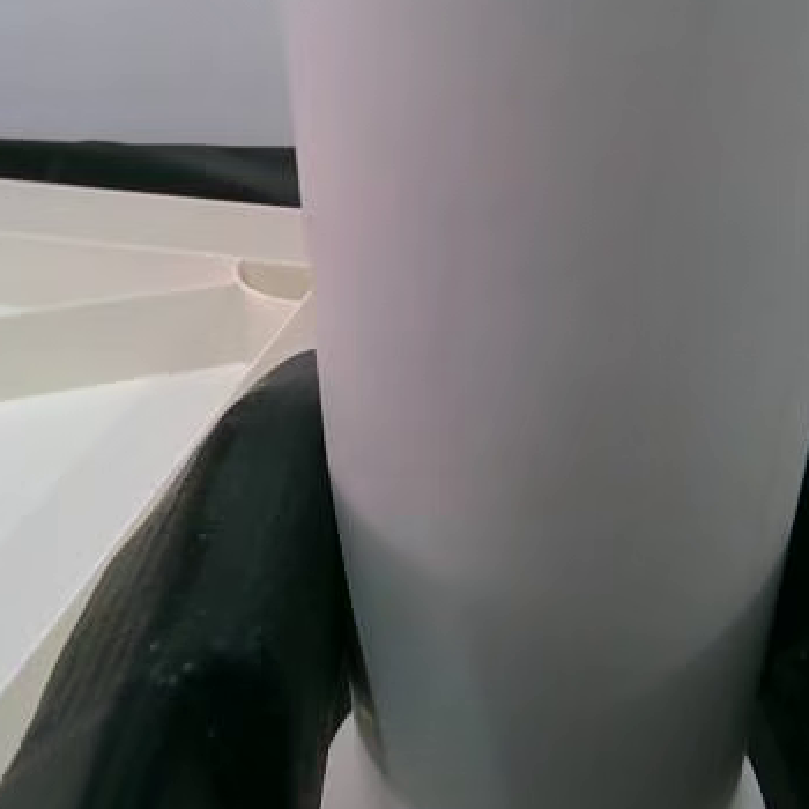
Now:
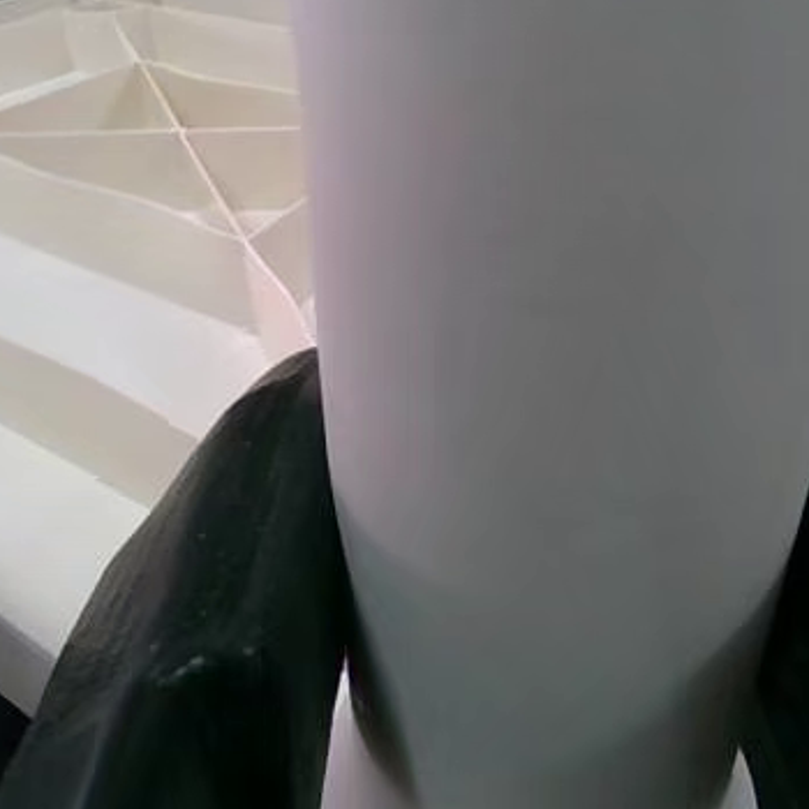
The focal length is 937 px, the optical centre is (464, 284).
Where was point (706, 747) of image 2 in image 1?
on the gripper
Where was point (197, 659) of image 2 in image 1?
on the gripper
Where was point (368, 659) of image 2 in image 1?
on the gripper
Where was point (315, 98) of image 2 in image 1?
moved
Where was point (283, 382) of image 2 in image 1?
on the gripper
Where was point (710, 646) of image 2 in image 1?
on the gripper
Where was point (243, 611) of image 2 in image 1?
on the gripper
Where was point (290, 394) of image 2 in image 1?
on the gripper
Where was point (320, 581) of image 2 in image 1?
on the gripper
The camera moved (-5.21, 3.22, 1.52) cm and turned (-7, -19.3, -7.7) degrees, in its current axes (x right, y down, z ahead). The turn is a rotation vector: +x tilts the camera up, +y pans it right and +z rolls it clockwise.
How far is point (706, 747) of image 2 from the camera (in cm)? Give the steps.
In image 1: it moves with the camera, so can't triangulate
Depth by eye ≈ 7.0 cm
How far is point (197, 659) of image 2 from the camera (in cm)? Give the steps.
In image 1: it moves with the camera, so can't triangulate
Depth by eye ≈ 5.5 cm
